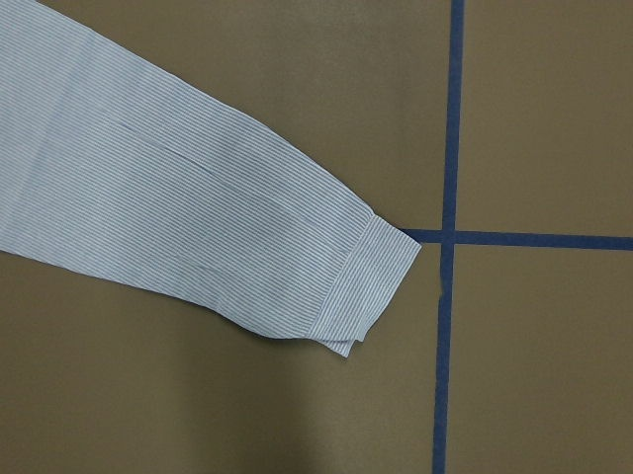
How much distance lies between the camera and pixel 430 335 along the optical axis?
1.126 ft

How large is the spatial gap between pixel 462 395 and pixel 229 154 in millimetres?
252

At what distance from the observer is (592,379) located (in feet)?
1.12

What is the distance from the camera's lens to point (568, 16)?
339 mm

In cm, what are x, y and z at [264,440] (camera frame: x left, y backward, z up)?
(4.0, -34.6, -15.6)

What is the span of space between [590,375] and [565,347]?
2.9 cm

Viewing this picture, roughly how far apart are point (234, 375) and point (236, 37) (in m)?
0.26

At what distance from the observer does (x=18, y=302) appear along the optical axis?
0.35 metres

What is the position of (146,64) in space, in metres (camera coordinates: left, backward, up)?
(0.129, -0.346, 0.130)

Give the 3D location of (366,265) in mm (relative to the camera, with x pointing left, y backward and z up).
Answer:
(-36, -338, -22)

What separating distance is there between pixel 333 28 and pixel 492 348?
0.878 feet

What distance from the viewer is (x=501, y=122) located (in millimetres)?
340

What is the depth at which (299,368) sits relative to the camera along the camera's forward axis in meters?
0.35

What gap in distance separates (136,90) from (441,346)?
300 mm

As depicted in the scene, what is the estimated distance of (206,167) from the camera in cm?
34.6

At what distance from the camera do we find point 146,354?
0.35 m

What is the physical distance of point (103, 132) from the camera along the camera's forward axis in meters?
0.35

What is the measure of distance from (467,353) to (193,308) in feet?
0.69
